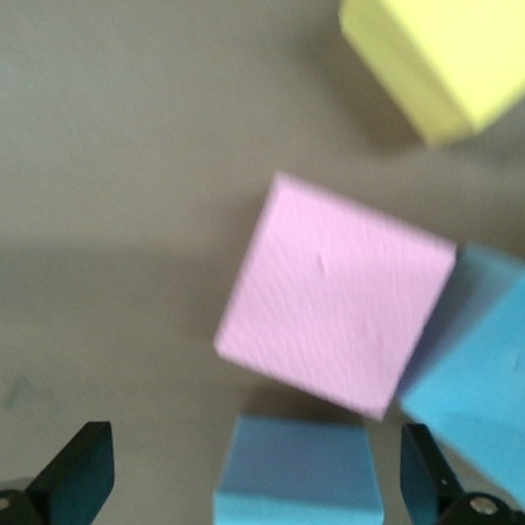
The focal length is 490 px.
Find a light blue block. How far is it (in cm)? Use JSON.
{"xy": [296, 494], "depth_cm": 17.8}
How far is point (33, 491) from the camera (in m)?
0.115
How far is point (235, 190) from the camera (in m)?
0.213
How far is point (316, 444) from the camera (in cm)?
21.3
